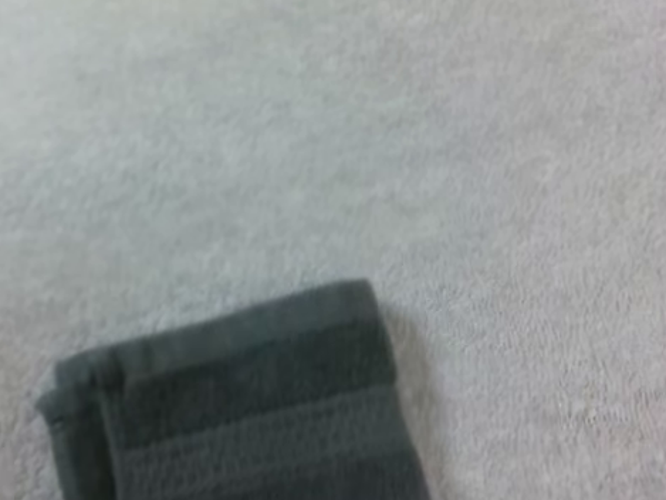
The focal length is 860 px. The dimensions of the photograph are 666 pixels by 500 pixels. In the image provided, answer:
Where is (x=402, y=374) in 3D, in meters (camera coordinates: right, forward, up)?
(0.025, 0.317, -0.045)

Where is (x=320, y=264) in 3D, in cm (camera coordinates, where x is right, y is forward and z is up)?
(-0.5, 32.4, -0.6)

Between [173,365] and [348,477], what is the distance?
75 mm

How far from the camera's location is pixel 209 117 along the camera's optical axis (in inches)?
13.19

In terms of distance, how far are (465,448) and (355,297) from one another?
0.067 meters

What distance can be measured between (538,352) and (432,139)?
0.088 metres

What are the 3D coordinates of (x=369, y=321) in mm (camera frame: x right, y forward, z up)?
(13, 316, -26)

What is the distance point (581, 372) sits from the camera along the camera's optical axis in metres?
0.315

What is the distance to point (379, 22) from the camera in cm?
33.8

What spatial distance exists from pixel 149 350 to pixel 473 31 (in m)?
0.172

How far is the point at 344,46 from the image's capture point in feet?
1.106

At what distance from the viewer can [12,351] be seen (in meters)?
0.324

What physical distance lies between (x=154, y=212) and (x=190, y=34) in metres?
0.072

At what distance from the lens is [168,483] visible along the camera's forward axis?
1.007 feet

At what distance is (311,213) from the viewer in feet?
1.075

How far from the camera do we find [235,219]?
0.328 meters

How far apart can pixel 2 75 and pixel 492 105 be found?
19.2cm

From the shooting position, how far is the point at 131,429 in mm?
310
